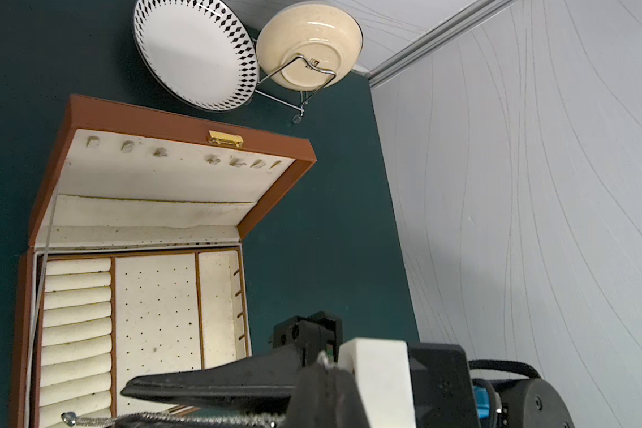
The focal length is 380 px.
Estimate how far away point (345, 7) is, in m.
0.755
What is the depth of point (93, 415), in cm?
34.3
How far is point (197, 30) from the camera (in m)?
0.618
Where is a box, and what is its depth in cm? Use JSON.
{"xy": [159, 185], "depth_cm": 37.8}
